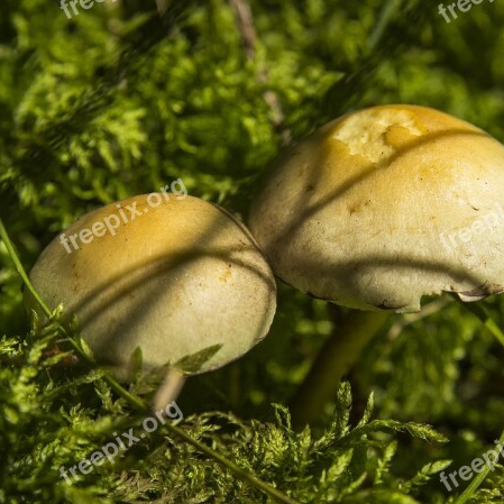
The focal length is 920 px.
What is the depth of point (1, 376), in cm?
8.9
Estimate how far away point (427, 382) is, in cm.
13.2
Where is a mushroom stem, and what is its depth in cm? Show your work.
Pixel: (335, 363)
Edge pixels: (292, 424), (369, 311)
Apparent size = sqrt((369 - 292)^2 + (424 - 311)^2) = 137 px
Real size ≈ 1.7 cm
Distance from the camera = focal length * real size / apparent size = 920 * 1.7 / 137 = 11.4 cm
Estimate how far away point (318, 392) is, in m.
0.114
